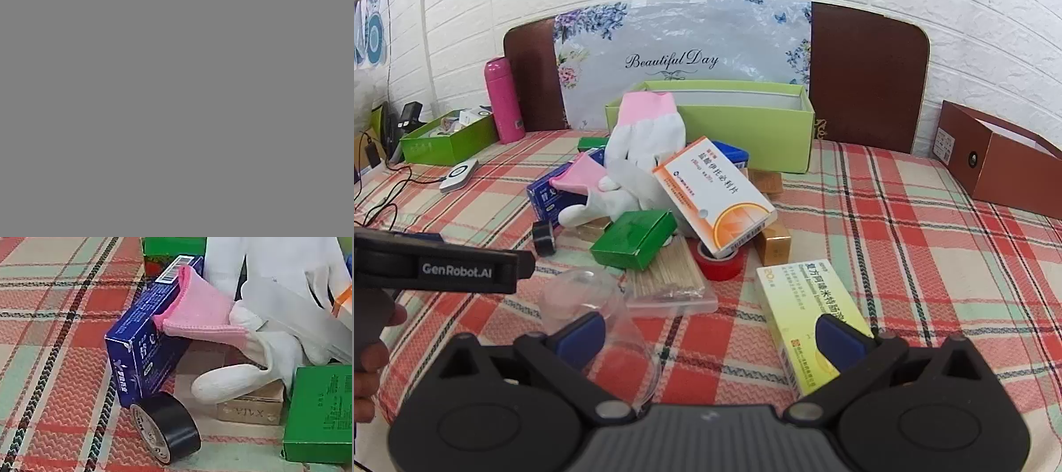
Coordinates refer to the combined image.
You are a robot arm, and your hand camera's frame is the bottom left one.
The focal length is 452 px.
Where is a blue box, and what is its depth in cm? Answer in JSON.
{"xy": [144, 347], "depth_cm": 26.2}
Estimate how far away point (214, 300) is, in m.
0.291
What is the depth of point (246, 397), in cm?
26.3
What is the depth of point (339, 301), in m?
0.270
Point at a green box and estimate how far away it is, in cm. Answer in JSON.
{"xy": [338, 411], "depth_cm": 23.8}
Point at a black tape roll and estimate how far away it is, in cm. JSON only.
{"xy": [165, 426], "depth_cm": 23.6}
